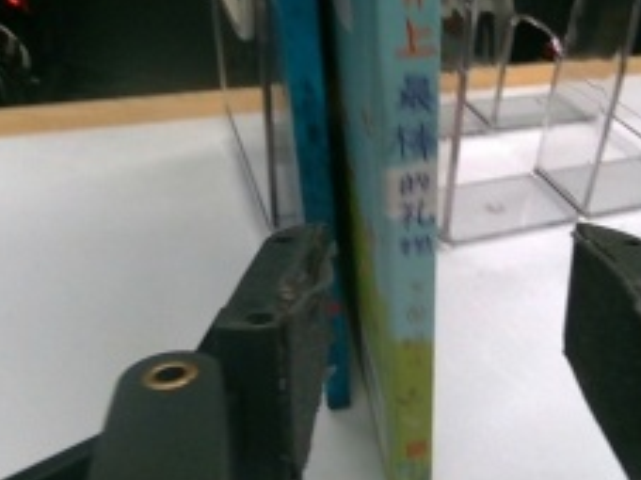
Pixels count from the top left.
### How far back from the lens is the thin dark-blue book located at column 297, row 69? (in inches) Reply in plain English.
Estimated at 7.6 inches.

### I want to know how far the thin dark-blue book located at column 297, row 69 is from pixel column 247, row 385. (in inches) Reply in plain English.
5.3 inches or so.

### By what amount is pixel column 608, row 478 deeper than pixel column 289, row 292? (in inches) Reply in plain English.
The gap is 6.5 inches.

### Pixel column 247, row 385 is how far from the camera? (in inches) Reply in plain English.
3.0 inches or so.

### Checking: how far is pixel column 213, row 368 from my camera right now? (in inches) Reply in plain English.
Roughly 2.9 inches.

